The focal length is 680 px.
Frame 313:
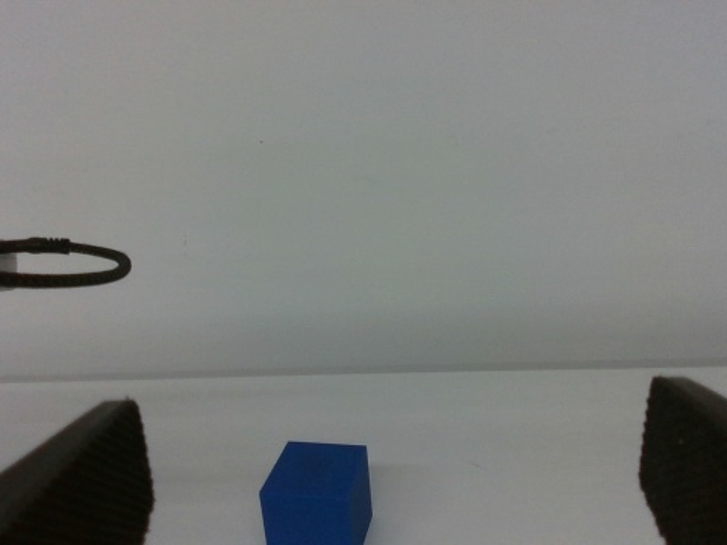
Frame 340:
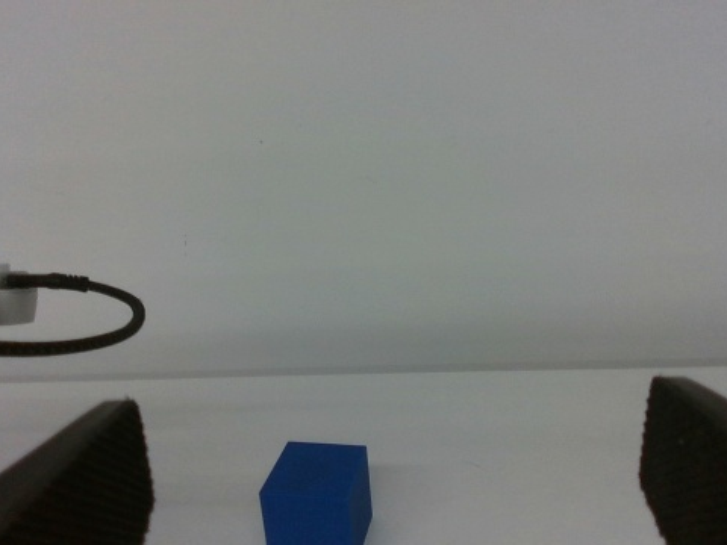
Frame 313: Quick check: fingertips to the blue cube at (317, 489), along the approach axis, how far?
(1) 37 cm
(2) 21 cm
2
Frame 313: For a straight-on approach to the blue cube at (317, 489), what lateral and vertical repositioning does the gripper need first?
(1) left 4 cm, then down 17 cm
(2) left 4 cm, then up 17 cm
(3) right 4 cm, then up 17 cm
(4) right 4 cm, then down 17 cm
1
